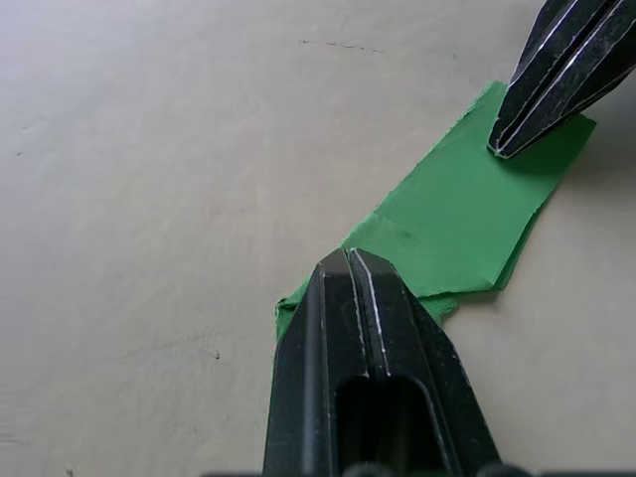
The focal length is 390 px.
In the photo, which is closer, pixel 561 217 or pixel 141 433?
pixel 141 433

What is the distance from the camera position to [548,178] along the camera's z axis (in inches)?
4.69

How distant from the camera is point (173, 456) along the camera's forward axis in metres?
0.084

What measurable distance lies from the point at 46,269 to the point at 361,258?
83 millimetres

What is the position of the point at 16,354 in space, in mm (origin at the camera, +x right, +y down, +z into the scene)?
(-72, 28, 92)

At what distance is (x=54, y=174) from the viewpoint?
118 mm

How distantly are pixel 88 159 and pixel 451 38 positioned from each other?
13.8cm

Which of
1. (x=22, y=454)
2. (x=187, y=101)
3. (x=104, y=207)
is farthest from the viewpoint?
(x=187, y=101)

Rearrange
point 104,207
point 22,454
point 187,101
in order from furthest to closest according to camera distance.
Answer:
1. point 187,101
2. point 104,207
3. point 22,454

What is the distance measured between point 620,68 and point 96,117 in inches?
6.19

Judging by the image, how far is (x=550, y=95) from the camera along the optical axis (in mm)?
111

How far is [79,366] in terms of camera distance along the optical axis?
9.1cm

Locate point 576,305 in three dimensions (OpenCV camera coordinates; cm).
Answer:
(6.8, 1.8, 10.2)

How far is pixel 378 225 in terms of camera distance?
11.2 centimetres

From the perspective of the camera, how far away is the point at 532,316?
0.101 metres

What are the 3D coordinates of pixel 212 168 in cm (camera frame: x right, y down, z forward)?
(-3.3, -2.1, 12.0)

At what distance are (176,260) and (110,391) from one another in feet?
0.113

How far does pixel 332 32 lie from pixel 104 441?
0.497 ft

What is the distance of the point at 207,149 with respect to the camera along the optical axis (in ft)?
0.405

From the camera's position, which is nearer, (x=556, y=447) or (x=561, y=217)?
(x=556, y=447)

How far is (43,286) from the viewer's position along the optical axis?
10.1cm

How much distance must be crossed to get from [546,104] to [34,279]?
0.149 meters

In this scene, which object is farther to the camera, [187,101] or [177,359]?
[187,101]
